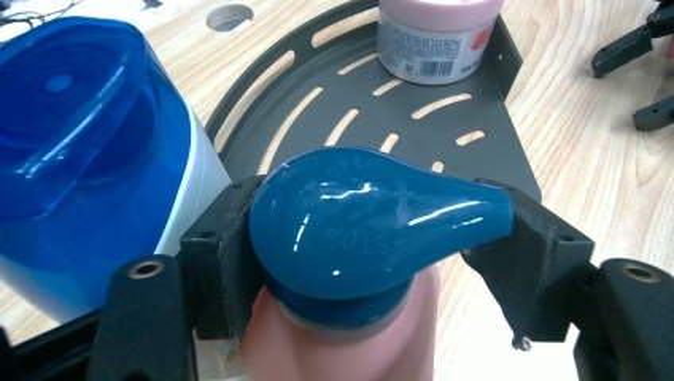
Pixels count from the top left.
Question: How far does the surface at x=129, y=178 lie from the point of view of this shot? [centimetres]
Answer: Around 6.6 centimetres.

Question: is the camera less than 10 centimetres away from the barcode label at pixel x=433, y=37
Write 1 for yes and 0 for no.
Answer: 0

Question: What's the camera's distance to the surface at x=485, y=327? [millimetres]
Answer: 186 millimetres.

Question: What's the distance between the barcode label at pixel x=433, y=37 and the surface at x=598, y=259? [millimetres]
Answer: About 182 millimetres apart.

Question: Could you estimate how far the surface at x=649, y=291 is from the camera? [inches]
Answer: Approximately 2.3 inches.

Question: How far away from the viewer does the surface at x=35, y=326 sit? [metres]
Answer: 0.198 metres from the camera.

